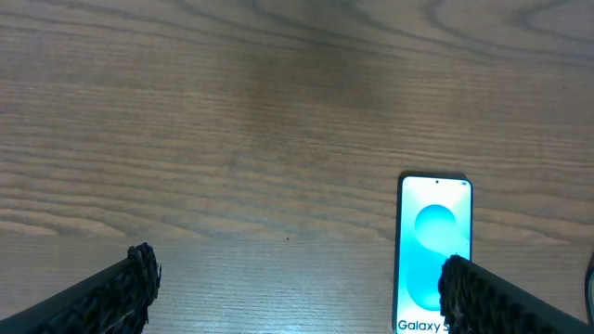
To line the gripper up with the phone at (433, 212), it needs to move 13.4 centimetres right.
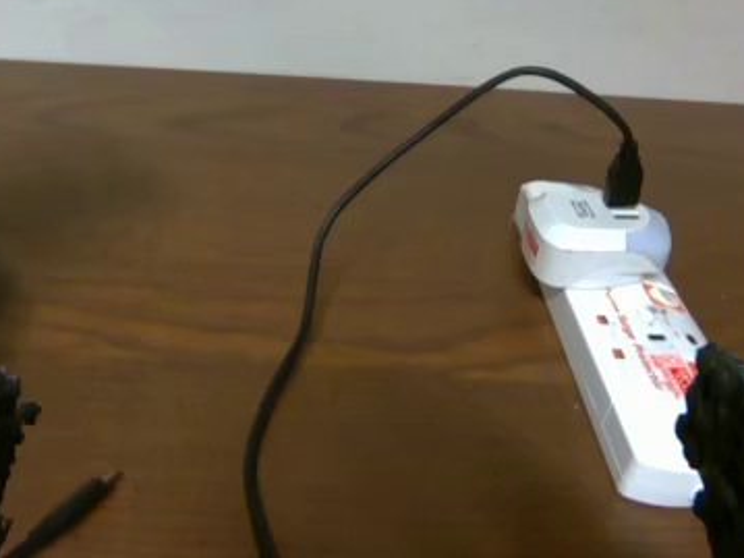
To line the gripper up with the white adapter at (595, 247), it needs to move 13.1 centimetres right.
